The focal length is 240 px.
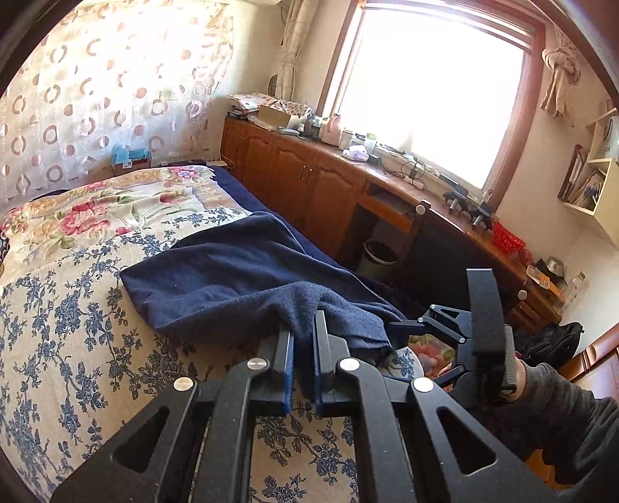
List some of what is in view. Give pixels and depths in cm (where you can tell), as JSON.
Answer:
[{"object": "bright window", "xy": [430, 89]}, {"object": "floral bedspread", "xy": [65, 332]}, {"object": "navy garment", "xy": [240, 279], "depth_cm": 28.9}]

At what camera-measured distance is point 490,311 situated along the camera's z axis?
0.549ft

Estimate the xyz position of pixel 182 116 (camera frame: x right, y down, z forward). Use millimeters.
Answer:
(-993, -1171, 1499)

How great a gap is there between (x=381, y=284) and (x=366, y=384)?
2.738 ft

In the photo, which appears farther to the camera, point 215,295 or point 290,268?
point 290,268

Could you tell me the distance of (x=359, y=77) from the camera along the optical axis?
1.416 metres

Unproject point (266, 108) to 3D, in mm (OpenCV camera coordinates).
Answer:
(-290, -1167, 1557)

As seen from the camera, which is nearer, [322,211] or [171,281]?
[171,281]

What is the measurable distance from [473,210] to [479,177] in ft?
1.008

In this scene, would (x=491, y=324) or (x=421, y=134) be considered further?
(x=421, y=134)

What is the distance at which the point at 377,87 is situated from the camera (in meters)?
1.367

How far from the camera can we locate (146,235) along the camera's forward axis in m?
0.331

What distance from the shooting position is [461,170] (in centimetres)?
120.8

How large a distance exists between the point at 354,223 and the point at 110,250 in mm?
1278

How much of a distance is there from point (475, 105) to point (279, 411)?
176.2 centimetres

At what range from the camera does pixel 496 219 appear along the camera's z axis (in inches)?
40.24

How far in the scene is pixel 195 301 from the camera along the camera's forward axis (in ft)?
0.794

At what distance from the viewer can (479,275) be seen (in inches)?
7.93
